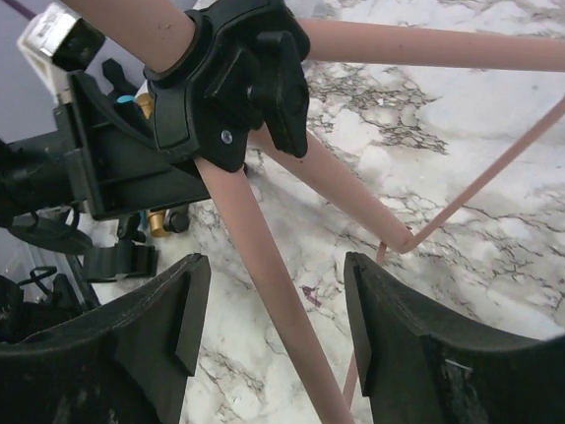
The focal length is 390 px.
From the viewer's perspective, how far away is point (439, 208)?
1.014ft

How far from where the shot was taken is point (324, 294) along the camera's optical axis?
34.2cm

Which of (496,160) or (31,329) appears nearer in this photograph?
(496,160)

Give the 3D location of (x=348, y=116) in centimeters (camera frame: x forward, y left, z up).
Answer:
(39.4, -6.8, 9.8)

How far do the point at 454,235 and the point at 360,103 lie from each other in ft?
0.553

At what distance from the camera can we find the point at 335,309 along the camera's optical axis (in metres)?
0.332

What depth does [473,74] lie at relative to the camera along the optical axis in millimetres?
331

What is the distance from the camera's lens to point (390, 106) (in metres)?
0.370

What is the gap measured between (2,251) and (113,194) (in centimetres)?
62.1

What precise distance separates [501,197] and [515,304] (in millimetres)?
79

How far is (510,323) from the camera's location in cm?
25.5

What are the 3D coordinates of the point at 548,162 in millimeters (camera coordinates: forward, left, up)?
(274, -194, 36)

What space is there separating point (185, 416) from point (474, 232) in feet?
1.059

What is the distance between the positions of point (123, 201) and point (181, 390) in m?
0.190

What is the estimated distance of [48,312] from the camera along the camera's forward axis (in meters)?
0.518

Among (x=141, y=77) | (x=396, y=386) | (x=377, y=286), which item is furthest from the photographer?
(x=141, y=77)

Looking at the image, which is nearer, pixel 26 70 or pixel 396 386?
pixel 396 386

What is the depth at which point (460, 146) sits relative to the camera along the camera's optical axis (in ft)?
1.037

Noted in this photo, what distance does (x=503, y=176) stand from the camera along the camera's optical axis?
0.289m

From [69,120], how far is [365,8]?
0.338 metres

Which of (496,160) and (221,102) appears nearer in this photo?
(221,102)

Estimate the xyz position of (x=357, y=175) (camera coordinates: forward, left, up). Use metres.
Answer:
(0.364, -0.071, 0.034)

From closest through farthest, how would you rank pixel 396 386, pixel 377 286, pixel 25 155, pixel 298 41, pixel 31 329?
pixel 396 386
pixel 377 286
pixel 298 41
pixel 25 155
pixel 31 329
